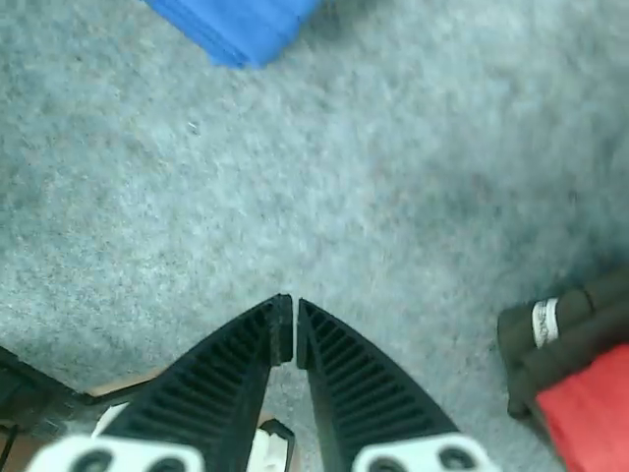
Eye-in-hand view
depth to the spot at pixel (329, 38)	7 in.
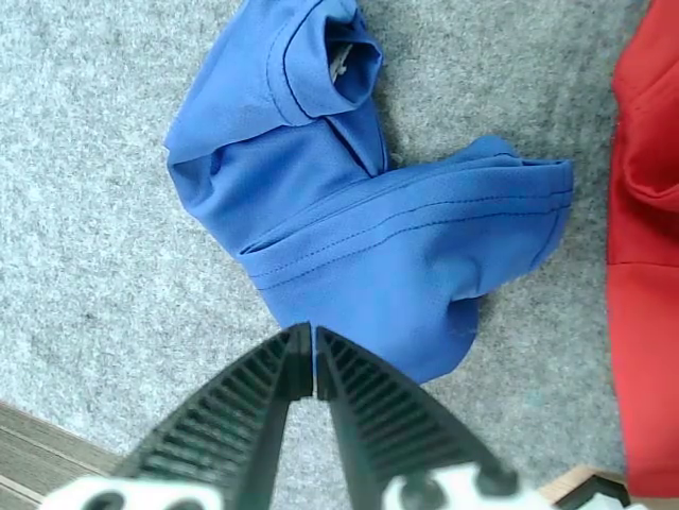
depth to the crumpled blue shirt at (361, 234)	8 in.
